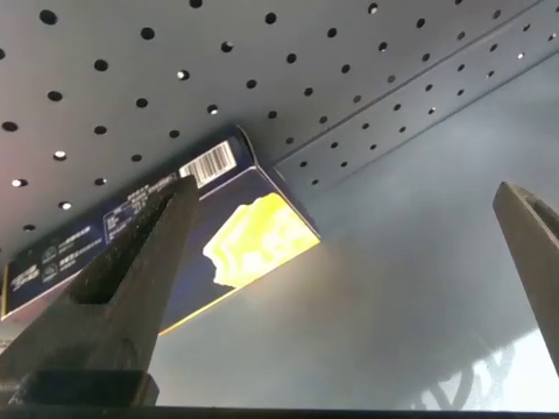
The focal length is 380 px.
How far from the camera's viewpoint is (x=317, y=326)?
246mm

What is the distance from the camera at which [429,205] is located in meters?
0.26

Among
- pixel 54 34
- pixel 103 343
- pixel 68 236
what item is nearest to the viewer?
pixel 103 343

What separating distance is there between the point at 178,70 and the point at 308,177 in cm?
12.3

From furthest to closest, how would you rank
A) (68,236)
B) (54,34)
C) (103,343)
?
1. (68,236)
2. (54,34)
3. (103,343)

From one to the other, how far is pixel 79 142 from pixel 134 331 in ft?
0.46

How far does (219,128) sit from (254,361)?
14.9cm

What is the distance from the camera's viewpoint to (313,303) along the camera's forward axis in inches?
10.02

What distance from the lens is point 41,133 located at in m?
0.19

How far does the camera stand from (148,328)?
9.6cm

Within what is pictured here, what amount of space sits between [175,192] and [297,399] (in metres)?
0.17

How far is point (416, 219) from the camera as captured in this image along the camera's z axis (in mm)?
254

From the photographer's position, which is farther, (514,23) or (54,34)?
(514,23)

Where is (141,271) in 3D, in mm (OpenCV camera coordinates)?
(-31, 14, 90)

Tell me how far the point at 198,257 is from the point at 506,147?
0.22m

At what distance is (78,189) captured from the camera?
0.709ft

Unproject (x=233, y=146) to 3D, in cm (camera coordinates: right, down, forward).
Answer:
(-2.4, -3.3, 20.7)

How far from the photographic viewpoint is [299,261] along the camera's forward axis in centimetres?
27.4

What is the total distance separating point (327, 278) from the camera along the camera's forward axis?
25.9 centimetres

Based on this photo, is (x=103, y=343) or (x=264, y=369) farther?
(x=264, y=369)

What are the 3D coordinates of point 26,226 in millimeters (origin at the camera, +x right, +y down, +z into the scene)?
(-139, 9, 223)

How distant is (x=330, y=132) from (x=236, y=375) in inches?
6.75

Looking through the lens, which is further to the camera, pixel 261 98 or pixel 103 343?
pixel 261 98
